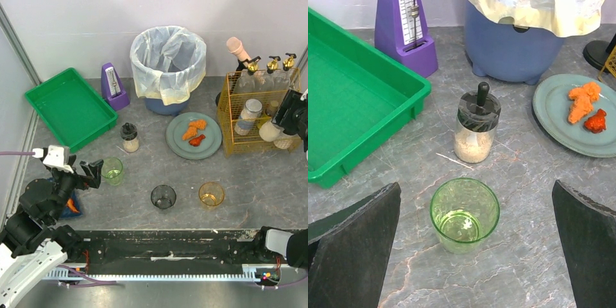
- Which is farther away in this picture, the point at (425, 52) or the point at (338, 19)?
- the point at (338, 19)
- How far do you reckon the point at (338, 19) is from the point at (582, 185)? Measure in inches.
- 24.3 in
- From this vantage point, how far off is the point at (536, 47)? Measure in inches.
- 19.3 in
